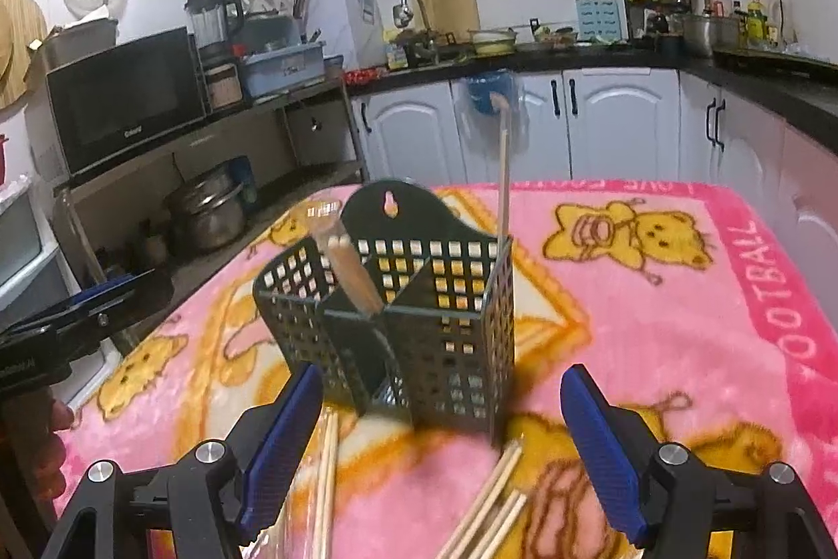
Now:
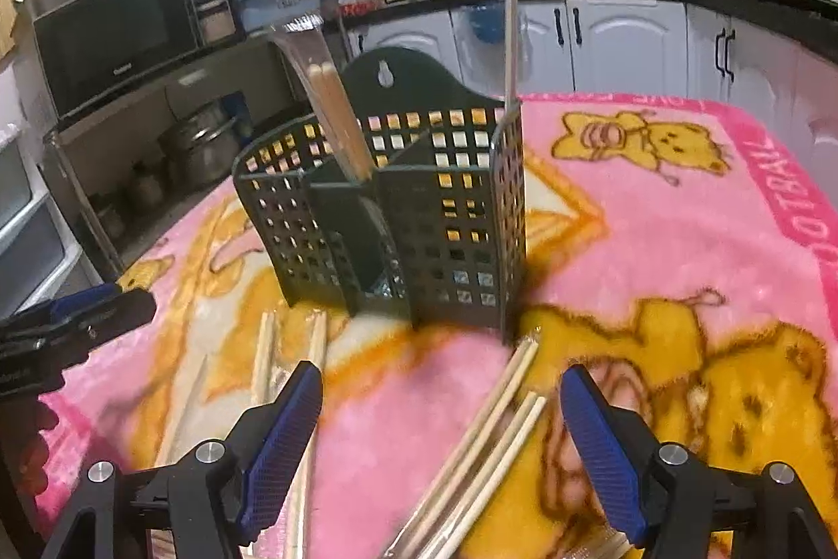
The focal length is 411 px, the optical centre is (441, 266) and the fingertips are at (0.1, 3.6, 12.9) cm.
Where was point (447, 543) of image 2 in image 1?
out of view
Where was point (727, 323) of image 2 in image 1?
[690, 426]
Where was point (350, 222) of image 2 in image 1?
[359, 341]
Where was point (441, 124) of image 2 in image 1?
[440, 253]
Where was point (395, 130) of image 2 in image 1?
[402, 271]
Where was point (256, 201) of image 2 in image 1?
[274, 314]
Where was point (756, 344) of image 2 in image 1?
[716, 444]
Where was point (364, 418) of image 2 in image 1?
[372, 509]
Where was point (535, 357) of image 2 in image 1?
[519, 461]
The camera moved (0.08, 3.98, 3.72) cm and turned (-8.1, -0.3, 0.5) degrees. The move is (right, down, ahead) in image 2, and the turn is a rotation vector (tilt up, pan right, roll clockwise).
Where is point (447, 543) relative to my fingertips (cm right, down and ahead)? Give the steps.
Same point in image 1: out of view, so can't triangulate
Estimated depth ≈ 14.4 cm
Right of the camera ≈ 0.3 cm
Down from the camera ≈ 11.6 cm
Offset = (right, down, depth) − fingertips = (0.3, 11.6, 14.4) − (0.1, 3.6, 12.9) = (0.2, 8.0, 1.5) cm
Between the fingers? no
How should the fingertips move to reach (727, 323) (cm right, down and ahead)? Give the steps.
Same point in image 1: (690, 426)
Lens distortion: large, but it has little effect on this depth
Without the rotation = (690, 426) rotated by (8.1, 0.3, -0.5) degrees = (683, 361)
Parallax in x = 683 − 727 = -44 px
Pixels from centre = 683 − 441 = 242 px
Depth = (focal length × move right − pixels from centre × move ahead) / parallax = (411 × 0.08 − 242 × 3.72) / (-44) = (32.88 − 900.24) / (-44) = -867.36 / (-44) = 19.7 cm
Right of the camera ≈ 16.8 cm
Down from the camera ≈ 3.3 cm
Offset = (right, down, depth) − fingertips = (16.8, 3.3, 19.7) − (0.1, 3.6, 12.9) = (16.7, -0.3, 6.8) cm
Between the fingers? no
